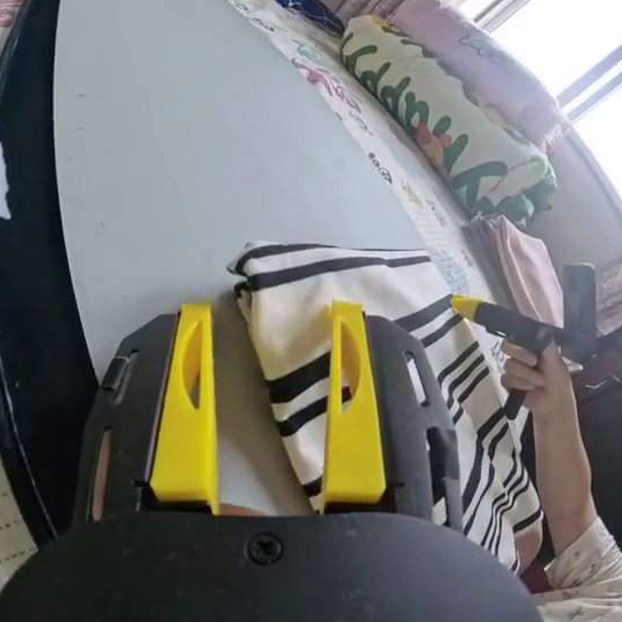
does pixel (474, 355) sit closer to the lens than pixel (69, 328) does
Answer:
no
What distance separates pixel (233, 25) from the camera, in inches?
Answer:
20.9 inches
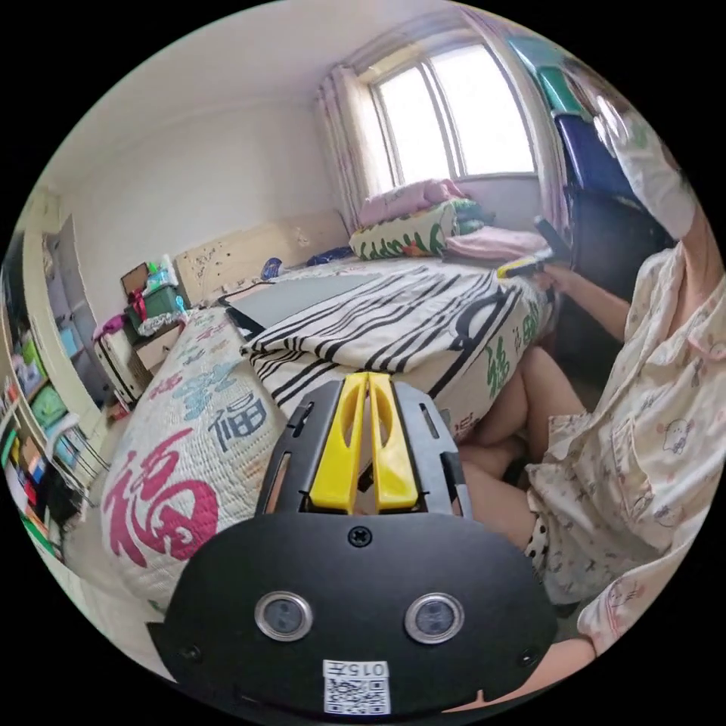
does pixel (266, 429) sit closer to the lens than pixel (302, 183) does
Answer:
yes
What distance separates pixel (327, 257) from the camera, in inches?
Answer:
85.3 inches
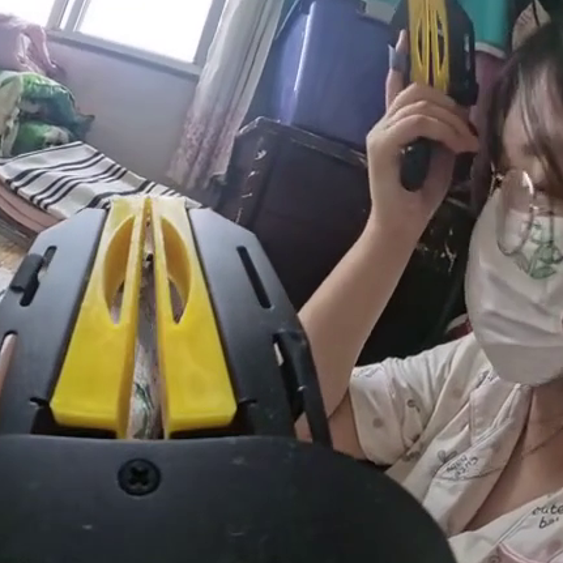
does pixel (212, 433) sit closer to the lens than pixel (56, 50) does
Answer:
yes
What distance separates pixel (59, 88) from the camera, in inches?
Answer:
35.8 inches
